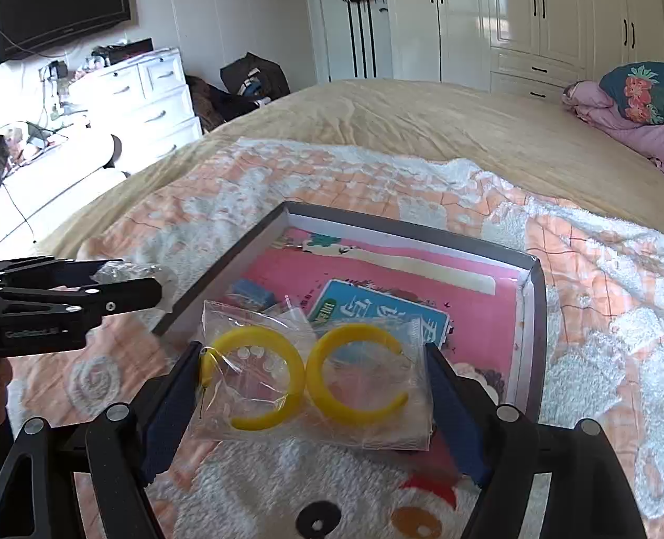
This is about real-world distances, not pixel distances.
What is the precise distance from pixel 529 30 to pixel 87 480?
112.90 inches

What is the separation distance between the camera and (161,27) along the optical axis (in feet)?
4.31

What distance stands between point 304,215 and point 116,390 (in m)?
0.29

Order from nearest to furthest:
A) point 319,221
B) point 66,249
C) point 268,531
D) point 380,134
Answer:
point 268,531 → point 319,221 → point 66,249 → point 380,134

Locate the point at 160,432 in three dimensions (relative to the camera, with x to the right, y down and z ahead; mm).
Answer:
(-42, 41, 64)

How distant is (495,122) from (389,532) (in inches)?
39.56

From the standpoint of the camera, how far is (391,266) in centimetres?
33.6

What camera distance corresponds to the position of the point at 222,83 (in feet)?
6.42

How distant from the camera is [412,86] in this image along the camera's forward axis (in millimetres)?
1260

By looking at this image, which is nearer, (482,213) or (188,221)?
(482,213)

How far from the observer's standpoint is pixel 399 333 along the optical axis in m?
0.11

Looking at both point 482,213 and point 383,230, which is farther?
point 482,213

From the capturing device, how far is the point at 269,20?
211.9cm

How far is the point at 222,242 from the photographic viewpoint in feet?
1.29

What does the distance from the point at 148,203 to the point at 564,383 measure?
0.63 meters

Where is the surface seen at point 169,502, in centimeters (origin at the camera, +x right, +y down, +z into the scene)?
(-11.2, 16.7, 16.2)

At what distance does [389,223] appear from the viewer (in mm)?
346

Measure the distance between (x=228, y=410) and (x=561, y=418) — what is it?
0.25 m

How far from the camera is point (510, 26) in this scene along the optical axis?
1.57 meters

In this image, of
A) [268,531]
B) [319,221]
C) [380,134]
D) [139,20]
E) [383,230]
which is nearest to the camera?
[268,531]

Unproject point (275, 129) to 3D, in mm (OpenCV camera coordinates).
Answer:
(-146, -372, 788)

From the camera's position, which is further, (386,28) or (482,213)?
(386,28)
